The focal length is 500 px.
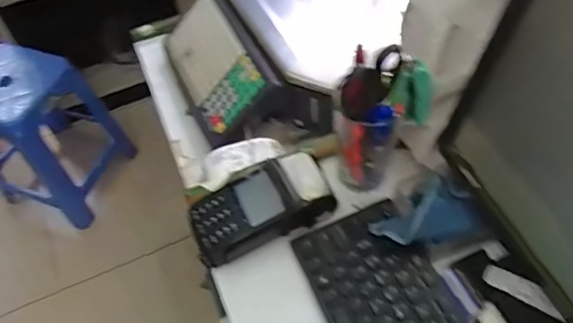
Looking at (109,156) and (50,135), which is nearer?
(109,156)

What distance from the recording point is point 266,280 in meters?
0.528

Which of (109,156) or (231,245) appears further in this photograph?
(109,156)

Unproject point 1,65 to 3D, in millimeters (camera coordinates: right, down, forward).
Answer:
(-797, -268, 1390)

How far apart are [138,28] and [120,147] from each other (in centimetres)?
73.6

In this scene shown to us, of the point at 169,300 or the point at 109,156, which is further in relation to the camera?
the point at 109,156

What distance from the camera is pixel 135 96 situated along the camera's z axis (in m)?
1.876

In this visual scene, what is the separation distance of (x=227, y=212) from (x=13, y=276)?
1244 millimetres

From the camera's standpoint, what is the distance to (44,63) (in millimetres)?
1416

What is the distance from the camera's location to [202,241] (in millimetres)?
544

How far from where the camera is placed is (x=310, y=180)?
0.560 m

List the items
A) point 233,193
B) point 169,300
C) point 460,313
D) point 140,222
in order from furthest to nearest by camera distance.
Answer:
point 140,222 > point 169,300 > point 233,193 > point 460,313

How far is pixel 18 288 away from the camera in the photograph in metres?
1.465

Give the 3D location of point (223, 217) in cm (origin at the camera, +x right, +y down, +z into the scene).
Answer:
(-7.0, 6.2, 54.9)

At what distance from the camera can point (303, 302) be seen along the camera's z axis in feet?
1.674

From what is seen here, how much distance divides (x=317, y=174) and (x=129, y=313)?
3.578 ft

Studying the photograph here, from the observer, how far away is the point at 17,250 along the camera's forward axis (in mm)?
1545

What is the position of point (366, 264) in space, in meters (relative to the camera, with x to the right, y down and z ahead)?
(0.084, 0.108, 0.525)

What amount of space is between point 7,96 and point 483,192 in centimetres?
132.9

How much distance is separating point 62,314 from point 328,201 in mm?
1178

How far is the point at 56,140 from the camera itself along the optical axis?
185.4cm

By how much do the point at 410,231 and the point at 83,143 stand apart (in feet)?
5.642

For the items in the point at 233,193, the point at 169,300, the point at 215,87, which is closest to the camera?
the point at 233,193
